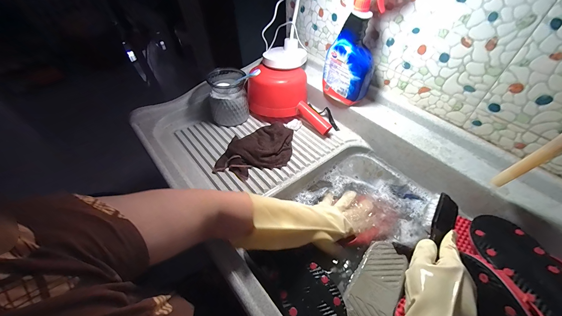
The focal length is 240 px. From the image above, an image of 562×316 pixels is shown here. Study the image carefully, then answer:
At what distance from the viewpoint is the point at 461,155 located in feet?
1.682

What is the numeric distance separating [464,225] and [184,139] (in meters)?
0.664

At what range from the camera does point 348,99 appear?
2.044 feet

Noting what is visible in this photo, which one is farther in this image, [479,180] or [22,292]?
[479,180]

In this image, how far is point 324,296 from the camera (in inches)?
16.45

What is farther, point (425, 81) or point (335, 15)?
point (335, 15)

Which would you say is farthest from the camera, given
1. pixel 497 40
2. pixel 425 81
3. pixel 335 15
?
pixel 335 15

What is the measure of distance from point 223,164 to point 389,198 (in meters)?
0.398

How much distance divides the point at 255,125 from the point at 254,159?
147 mm

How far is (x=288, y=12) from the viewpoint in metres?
0.734

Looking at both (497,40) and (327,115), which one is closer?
(497,40)

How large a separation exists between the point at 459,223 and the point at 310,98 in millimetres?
481

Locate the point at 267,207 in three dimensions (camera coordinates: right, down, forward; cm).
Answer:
(-2.2, 8.2, 39.6)

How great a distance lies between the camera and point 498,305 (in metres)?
0.321

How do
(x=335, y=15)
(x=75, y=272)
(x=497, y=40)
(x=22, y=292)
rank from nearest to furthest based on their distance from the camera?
1. (x=22, y=292)
2. (x=75, y=272)
3. (x=497, y=40)
4. (x=335, y=15)

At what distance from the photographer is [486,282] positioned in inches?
13.31

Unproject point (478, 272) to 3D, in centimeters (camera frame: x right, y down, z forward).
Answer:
(29.0, 16.8, 34.9)

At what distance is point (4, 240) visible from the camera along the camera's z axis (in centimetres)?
15.1

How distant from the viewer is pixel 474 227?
45.2cm

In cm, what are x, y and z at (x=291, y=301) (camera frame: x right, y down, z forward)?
(1.8, 25.3, 41.8)

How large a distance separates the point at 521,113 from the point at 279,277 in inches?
21.11

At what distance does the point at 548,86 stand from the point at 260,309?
575 millimetres

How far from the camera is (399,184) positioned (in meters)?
0.595
